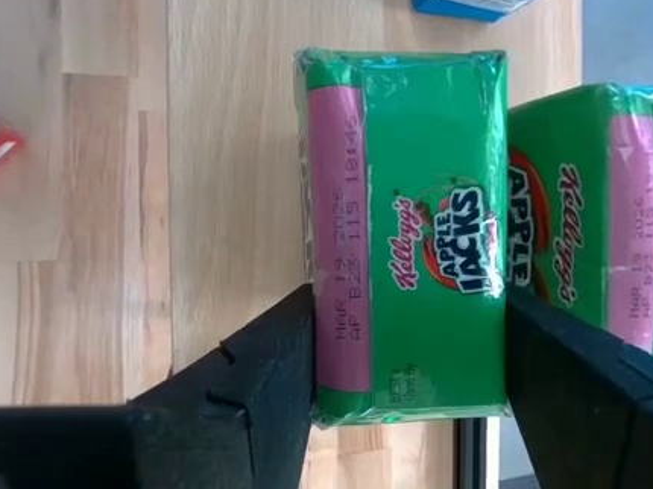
Edge to edge, the green printed cardboard cereal box @ column 403, row 111 spans 0.036 m.
